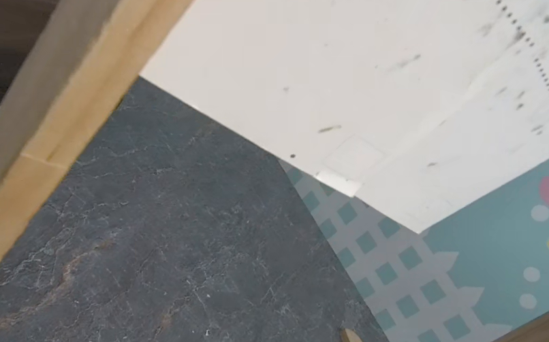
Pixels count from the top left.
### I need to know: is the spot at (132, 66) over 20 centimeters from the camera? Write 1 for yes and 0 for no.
0

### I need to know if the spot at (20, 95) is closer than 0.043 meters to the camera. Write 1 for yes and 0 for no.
0

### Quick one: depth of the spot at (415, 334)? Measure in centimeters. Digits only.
79.9

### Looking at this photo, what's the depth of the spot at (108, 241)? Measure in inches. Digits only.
18.5

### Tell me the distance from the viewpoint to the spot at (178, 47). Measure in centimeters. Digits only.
11.3

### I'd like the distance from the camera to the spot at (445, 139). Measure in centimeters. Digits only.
17.4

